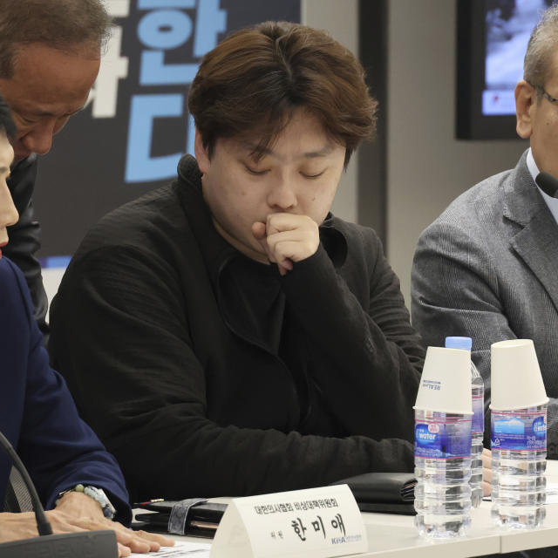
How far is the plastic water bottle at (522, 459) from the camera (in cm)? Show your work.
Edge pixels: (519, 409), (518, 528)
True span ≈ 14.0 cm
Span in pixels = sqrt((519 - 518)^2 + (528 - 409)^2) = 119 px
Focal length ≈ 3980 px
Distance from the camera = focal length * true span / span in pixels = 3980 * 14.0 / 119 = 468.2 cm
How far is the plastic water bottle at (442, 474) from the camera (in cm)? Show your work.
Edge pixels: (442, 412), (442, 537)
True span ≈ 14.5 cm
Span in pixels = 537 - 412 = 125 px
Distance from the camera = focal length * true span / span in pixels = 3980 * 14.5 / 125 = 461.7 cm
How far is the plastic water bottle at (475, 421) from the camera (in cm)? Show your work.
Edge pixels: (451, 336), (480, 504)
True span ≈ 20.4 cm
Span in pixels = sqrt((480 - 451)^2 + (504 - 336)^2) = 170 px
Distance from the camera = focal length * true span / span in pixels = 3980 * 20.4 / 170 = 477.6 cm
